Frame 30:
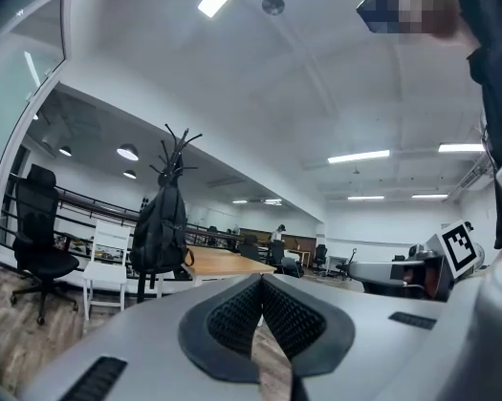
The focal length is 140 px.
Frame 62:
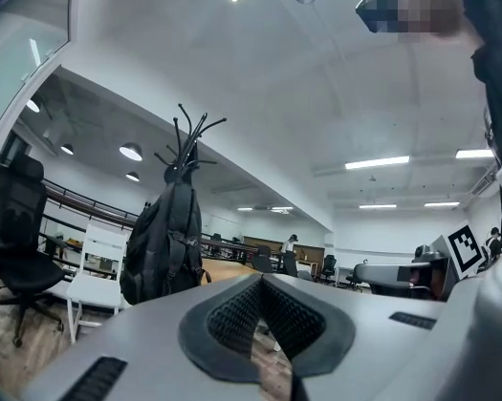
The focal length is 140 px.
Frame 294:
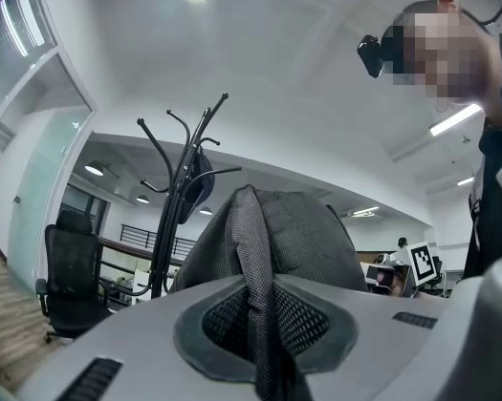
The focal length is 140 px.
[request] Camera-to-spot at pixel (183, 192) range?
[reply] Roughly 1.4 ft.
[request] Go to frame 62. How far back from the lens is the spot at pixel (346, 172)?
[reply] Its depth is about 11.9 ft.
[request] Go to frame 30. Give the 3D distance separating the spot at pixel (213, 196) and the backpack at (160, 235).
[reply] 17.6 ft
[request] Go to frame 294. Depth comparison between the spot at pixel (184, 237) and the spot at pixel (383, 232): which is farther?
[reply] The farther one is the spot at pixel (184, 237).
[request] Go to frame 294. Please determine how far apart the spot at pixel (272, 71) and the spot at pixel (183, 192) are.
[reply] My estimate is 7.8 ft.
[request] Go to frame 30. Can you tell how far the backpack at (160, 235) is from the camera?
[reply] Its depth is about 2.2 ft.
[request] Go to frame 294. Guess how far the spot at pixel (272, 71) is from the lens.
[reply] 5.7 ft or so.
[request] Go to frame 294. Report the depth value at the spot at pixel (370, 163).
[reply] Roughly 7.3 ft.
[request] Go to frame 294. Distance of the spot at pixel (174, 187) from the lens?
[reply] Somewhere near 1.4 ft.
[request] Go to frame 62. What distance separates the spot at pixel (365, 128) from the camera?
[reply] Looks like 7.6 ft.
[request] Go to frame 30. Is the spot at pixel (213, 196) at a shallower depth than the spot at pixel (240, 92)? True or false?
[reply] false
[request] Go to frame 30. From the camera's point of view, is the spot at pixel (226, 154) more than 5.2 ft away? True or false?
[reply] true
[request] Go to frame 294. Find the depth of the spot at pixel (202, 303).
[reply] Close to 0.2 ft.
